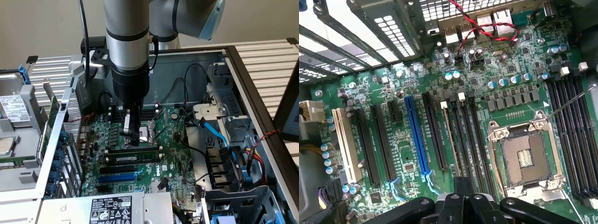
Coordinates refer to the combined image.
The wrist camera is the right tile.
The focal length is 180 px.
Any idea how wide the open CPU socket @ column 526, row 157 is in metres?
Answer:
0.077
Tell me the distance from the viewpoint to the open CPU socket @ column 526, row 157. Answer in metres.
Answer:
0.215
